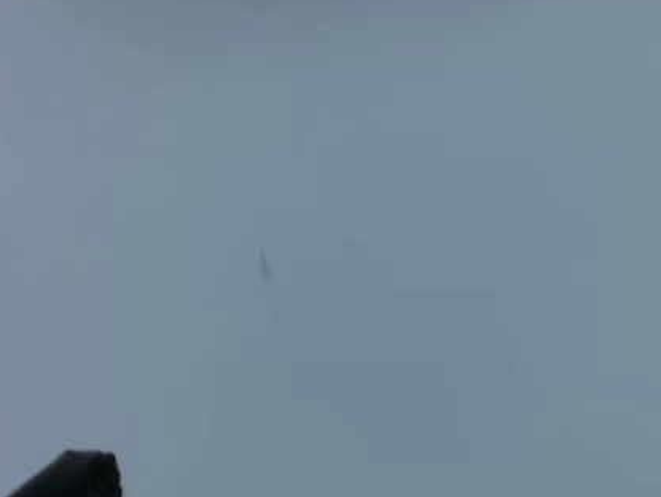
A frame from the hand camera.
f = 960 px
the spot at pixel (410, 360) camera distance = 42.3 cm
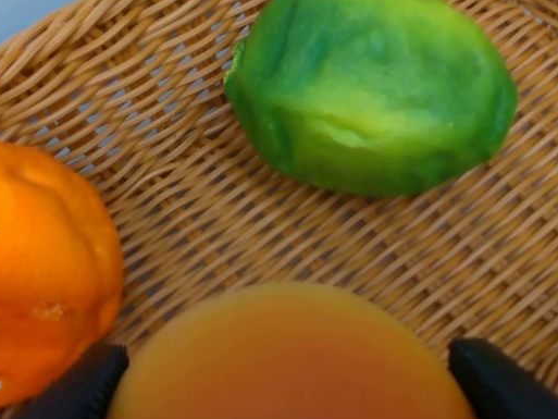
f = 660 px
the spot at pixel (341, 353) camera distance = 9.3 cm
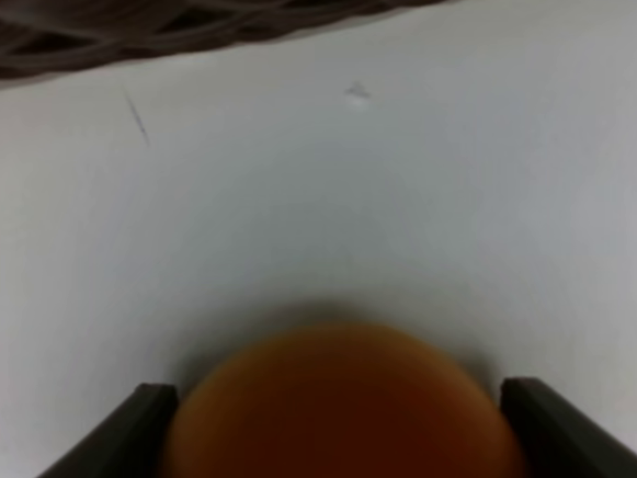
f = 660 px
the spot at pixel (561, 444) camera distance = 8.2 cm
